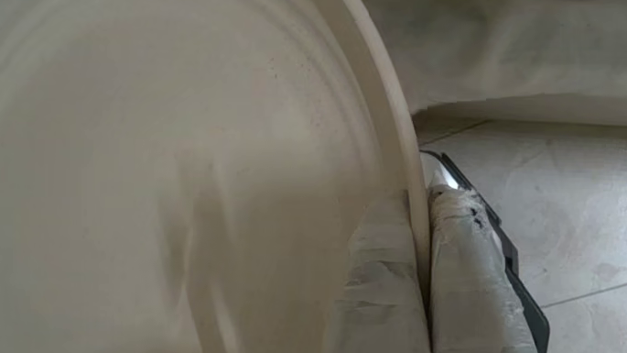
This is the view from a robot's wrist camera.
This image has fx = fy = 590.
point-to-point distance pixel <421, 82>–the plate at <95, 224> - 0.48 m
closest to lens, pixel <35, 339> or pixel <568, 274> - pixel <35, 339>
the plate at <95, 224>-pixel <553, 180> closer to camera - the plate at <95, 224>
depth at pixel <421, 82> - 0.62 m
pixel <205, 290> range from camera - 0.18 m
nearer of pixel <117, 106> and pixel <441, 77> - pixel <117, 106>
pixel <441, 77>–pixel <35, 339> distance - 0.50 m
